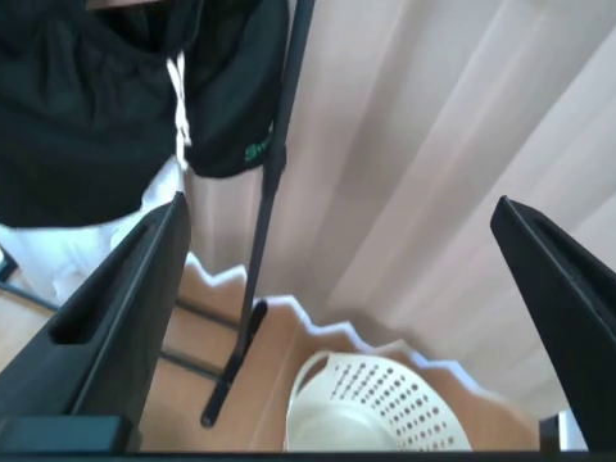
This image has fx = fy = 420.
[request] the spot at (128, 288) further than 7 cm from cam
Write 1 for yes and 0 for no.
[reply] 1
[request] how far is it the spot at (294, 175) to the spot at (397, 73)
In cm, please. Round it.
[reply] A straight line from the spot at (294, 175) to the spot at (397, 73) would be 34 cm long.
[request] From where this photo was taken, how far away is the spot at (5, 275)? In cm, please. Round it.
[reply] In this image, the depth of the spot at (5, 275) is roughly 122 cm.
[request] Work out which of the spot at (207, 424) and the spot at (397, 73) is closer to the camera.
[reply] Of the two, the spot at (207, 424) and the spot at (397, 73), the one nearest the camera is the spot at (397, 73).
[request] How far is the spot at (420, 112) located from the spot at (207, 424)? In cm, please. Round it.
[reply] The actual distance between the spot at (420, 112) and the spot at (207, 424) is close to 92 cm.
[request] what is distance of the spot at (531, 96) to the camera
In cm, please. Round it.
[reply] In this image, the depth of the spot at (531, 96) is roughly 66 cm.
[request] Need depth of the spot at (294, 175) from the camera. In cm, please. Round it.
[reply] Looking through the camera, the spot at (294, 175) is about 95 cm away.
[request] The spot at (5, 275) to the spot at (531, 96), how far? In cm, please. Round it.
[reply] In the real scene, the spot at (5, 275) and the spot at (531, 96) are separated by 142 cm, point to point.
